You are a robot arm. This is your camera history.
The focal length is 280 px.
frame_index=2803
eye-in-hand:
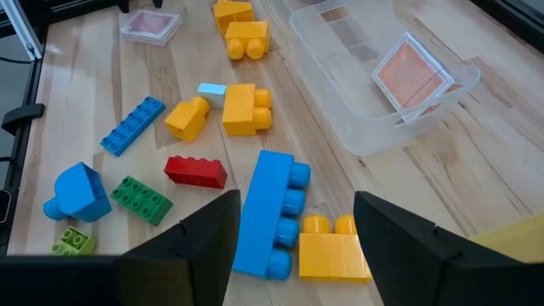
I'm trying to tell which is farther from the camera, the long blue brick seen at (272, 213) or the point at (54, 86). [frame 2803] the point at (54, 86)
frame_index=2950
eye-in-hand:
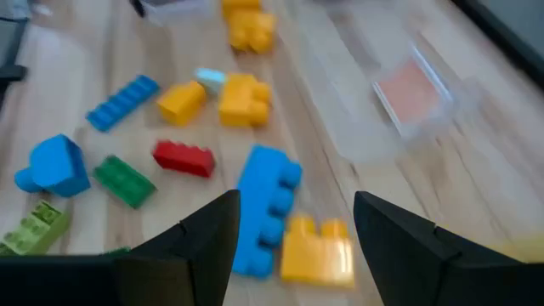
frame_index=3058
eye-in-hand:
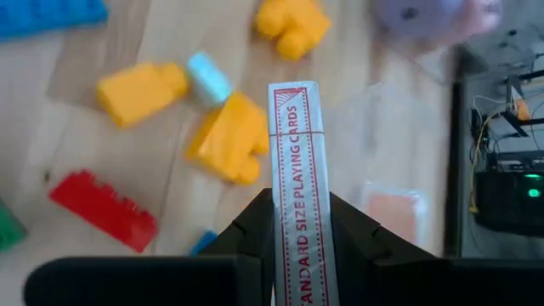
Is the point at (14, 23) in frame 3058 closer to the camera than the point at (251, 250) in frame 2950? yes
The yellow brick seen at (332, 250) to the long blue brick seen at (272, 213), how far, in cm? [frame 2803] 6.7cm
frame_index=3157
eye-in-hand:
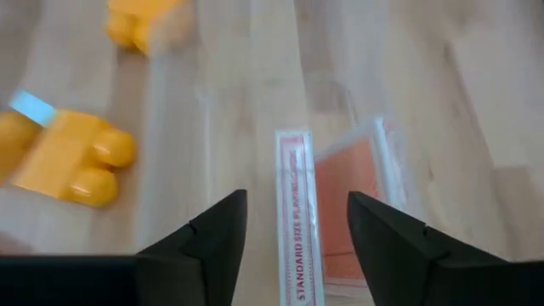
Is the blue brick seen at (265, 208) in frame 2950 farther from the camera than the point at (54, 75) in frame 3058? yes
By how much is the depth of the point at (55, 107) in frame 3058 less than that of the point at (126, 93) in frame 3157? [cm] 6.5cm
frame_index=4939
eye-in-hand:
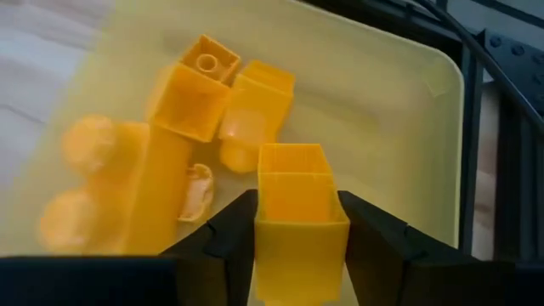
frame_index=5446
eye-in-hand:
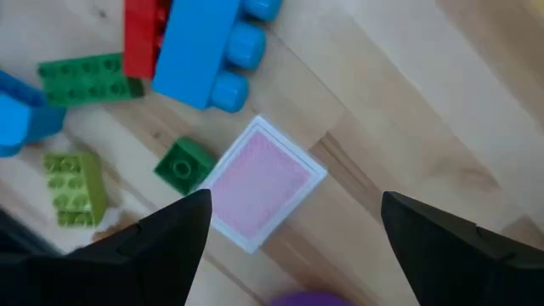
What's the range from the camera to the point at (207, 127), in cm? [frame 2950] 35.2cm
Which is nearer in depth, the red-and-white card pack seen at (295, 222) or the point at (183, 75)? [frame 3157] the red-and-white card pack seen at (295, 222)
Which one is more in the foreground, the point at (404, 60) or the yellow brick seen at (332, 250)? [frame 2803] the yellow brick seen at (332, 250)
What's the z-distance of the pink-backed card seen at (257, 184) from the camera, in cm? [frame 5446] 20.7cm
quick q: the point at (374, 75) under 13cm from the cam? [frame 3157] no
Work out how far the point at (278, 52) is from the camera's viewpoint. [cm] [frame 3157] 25.0cm
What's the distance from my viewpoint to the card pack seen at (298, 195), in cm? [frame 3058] 8.9cm
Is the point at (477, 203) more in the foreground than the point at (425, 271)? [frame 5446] no
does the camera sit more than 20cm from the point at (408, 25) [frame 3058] yes
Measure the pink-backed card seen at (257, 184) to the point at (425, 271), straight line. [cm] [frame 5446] 13.8cm
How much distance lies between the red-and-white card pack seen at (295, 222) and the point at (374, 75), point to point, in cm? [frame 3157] 16.3cm
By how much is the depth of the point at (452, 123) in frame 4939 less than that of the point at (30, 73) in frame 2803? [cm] 33.1cm
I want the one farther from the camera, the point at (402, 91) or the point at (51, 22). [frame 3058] the point at (402, 91)
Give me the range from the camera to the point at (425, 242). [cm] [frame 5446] 8.1cm
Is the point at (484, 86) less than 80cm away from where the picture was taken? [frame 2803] yes
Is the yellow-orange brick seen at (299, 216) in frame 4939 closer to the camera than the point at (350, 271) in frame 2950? yes
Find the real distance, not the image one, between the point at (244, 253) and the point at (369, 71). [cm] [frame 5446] 18.1cm
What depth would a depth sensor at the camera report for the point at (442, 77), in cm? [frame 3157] 22.9cm
